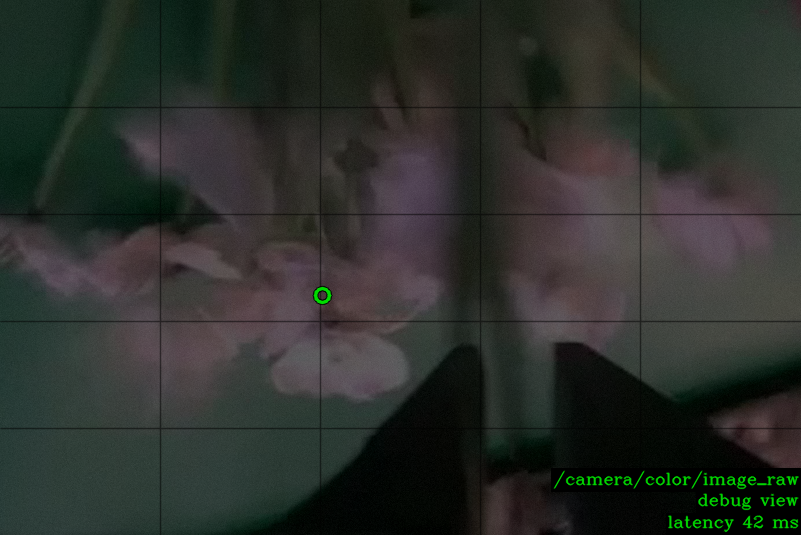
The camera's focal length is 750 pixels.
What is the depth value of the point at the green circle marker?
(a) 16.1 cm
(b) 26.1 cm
(a)
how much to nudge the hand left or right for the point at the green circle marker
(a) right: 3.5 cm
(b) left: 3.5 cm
(b)
